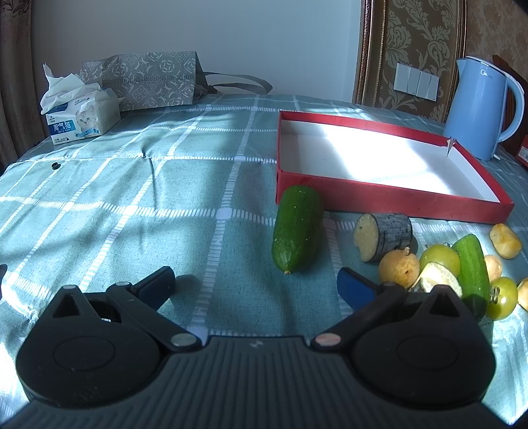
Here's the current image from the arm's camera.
Query: Which vertical edge of the frame is not the closest one to the cut grey-skinned chunk, left or right?
Result: left
Query: Starting at the cut grey-skinned chunk in the picture, which horizontal direction leads toward the white tissue pack, right or left?
Result: left
Query: Tearing strips off a print of this image starting at its bottom, which of the cut grey-skinned chunk or the white tissue pack is torn away first?
Result: the cut grey-skinned chunk
Query: Would it be incorrect to say the white tissue pack sits farther from the lens than the cut grey-skinned chunk?
Result: no
Query: If two balls were rolled at equal speed straight from the camera, one to the white tissue pack and one to the cut grey-skinned chunk, which object would be hit later, the cut grey-skinned chunk or the white tissue pack?
Result: the white tissue pack
Query: If the frame stays fixed, which way must the picture move to put the white tissue pack in the centre, left or right?
Result: right
